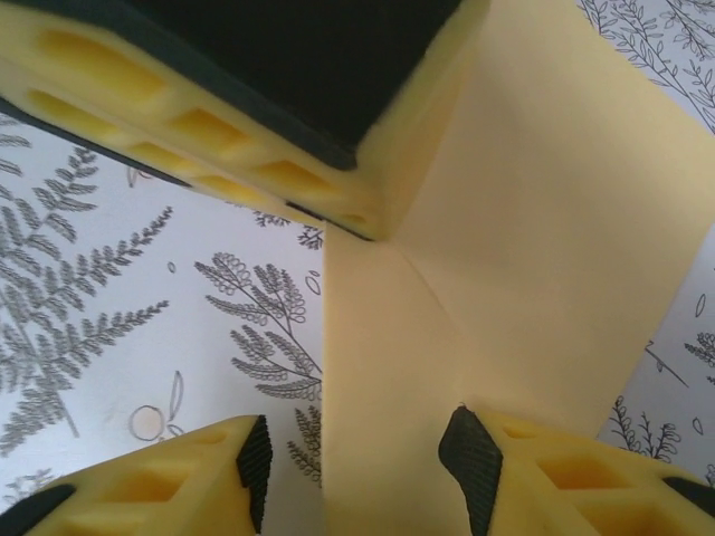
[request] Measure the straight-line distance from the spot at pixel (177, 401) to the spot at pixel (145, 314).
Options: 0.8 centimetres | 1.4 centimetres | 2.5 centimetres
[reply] 2.5 centimetres
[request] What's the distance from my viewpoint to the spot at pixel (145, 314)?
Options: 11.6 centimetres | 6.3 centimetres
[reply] 11.6 centimetres
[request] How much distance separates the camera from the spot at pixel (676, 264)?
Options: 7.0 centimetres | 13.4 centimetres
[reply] 13.4 centimetres
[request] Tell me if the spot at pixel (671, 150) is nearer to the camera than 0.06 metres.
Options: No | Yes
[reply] No
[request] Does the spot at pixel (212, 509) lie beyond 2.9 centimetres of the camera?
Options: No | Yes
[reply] Yes
